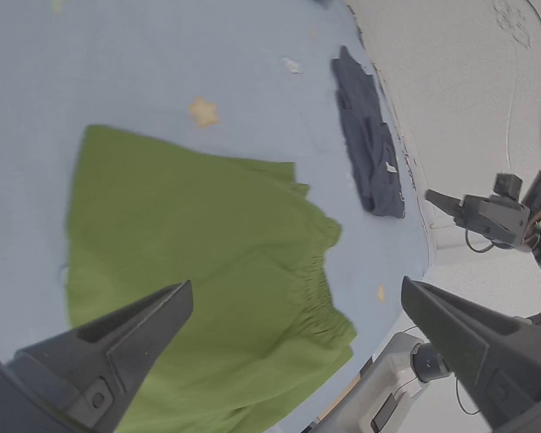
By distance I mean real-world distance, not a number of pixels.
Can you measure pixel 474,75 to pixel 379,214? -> 0.612 metres or so.
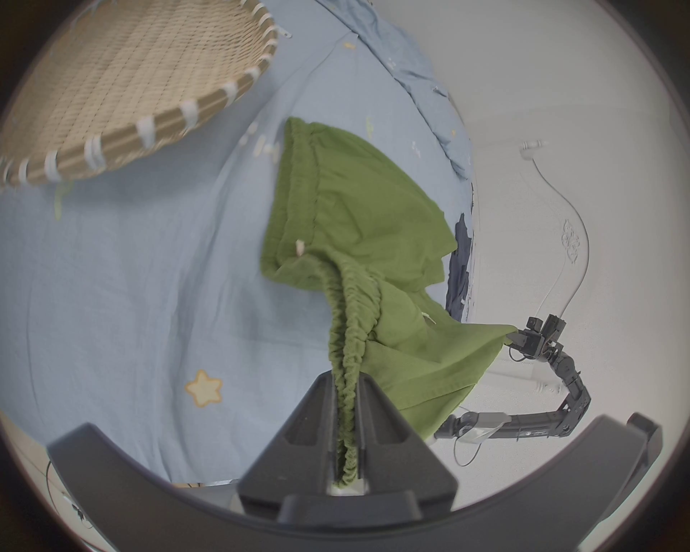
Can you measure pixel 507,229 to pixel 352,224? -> 1.076 metres or so.
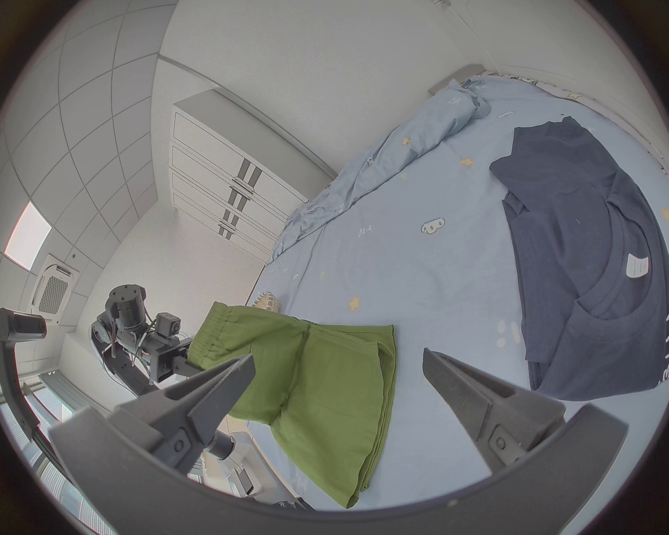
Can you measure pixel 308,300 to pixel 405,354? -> 0.383 metres or so.
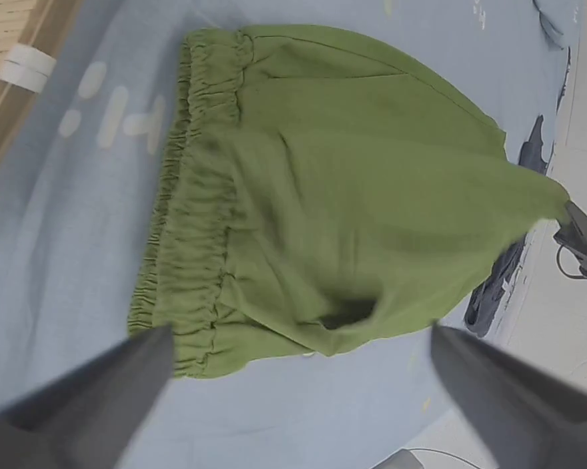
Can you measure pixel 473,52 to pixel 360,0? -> 0.231 metres or so.
